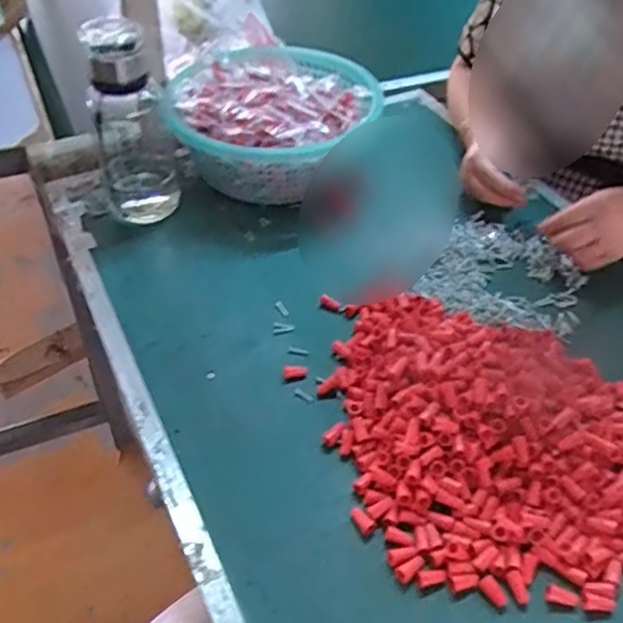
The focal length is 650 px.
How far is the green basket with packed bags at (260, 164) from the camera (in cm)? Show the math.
Edge pixels: (164, 107), (383, 107)
Physical size: about 29.9 cm
Size in pixels = 383 - 164 = 219 px
Depth = focal length * physical size / size in pixels = 650 * 29.9 / 219 = 88.7 cm
